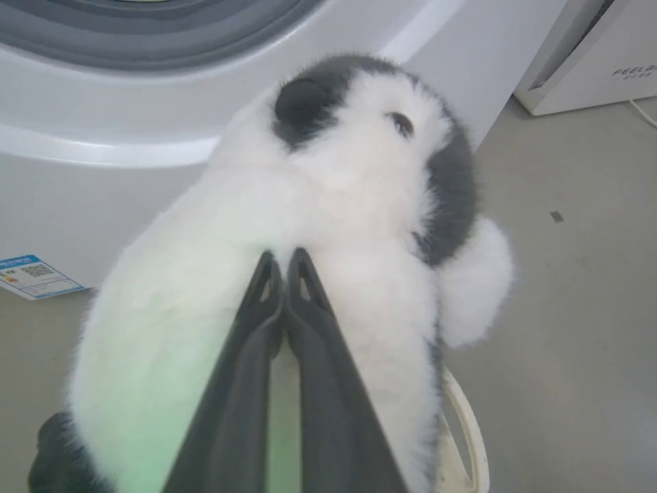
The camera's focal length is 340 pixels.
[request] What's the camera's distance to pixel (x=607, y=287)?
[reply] ~54.2 cm
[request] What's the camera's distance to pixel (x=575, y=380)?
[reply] ~47.1 cm
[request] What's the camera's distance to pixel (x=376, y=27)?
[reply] ~26.3 cm
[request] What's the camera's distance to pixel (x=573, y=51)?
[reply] ~58.6 cm
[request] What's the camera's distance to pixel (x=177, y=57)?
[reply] ~23.0 cm
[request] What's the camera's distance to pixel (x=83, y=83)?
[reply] ~22.5 cm
